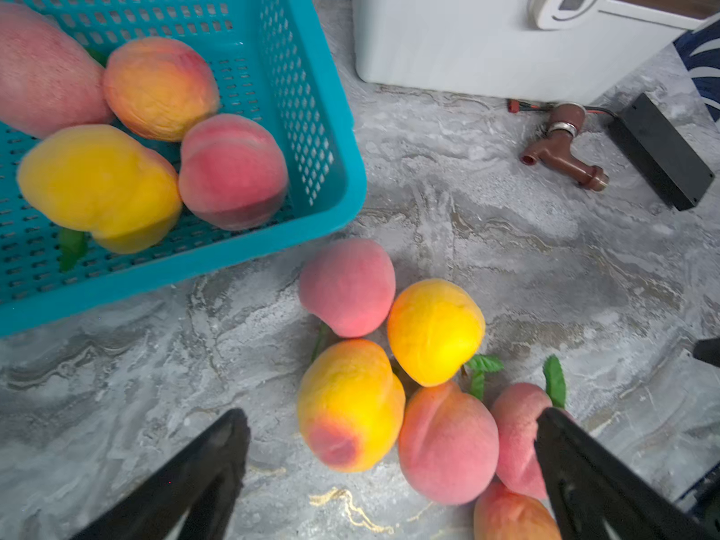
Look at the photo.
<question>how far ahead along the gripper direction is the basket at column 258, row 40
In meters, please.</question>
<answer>0.283 meters.</answer>
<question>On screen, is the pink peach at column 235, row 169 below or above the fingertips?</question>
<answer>Above.</answer>
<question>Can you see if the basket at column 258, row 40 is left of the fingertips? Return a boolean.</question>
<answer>True</answer>
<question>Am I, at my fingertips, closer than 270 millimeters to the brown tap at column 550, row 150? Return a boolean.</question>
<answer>False</answer>
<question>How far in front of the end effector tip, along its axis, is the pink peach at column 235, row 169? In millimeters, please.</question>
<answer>144 millimeters.</answer>
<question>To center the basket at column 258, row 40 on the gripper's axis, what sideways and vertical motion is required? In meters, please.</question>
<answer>Left by 0.129 meters and up by 0.130 meters.</answer>
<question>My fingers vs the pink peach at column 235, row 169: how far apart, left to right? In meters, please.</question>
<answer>Left by 0.107 meters.</answer>
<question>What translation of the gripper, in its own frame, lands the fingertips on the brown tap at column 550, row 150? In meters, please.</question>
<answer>Right by 0.179 meters, up by 0.032 meters and forward by 0.297 meters.</answer>
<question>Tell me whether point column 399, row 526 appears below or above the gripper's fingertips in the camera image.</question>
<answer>Below.</answer>
